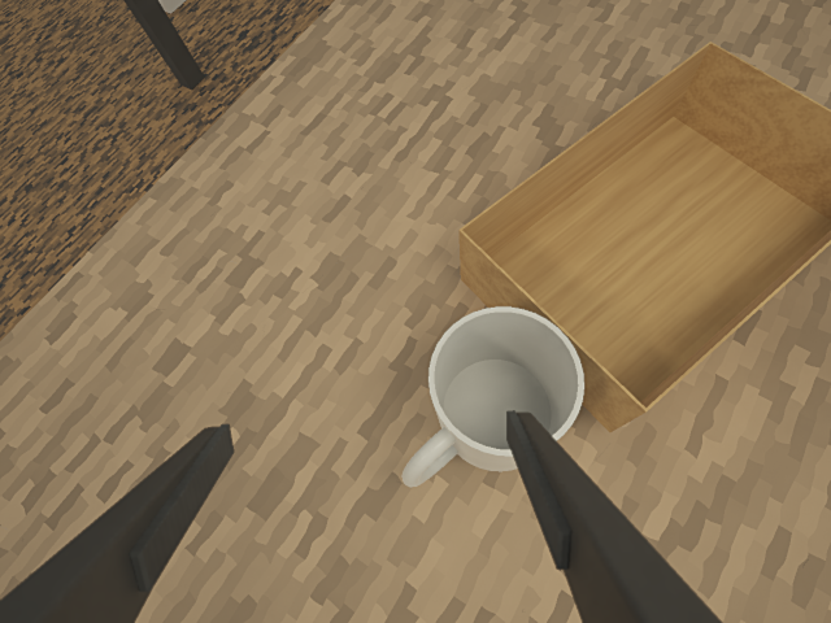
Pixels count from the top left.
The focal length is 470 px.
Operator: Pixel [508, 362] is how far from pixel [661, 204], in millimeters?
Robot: 186 mm.
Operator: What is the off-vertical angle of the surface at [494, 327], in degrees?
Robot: 0°.
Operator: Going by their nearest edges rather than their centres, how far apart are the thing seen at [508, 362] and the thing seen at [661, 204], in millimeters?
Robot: 9 mm.
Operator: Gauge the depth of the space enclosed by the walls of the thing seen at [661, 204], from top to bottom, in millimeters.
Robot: 71 mm.
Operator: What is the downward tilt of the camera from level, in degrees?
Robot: 66°.
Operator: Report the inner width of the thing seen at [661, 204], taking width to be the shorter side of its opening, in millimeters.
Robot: 152 mm.
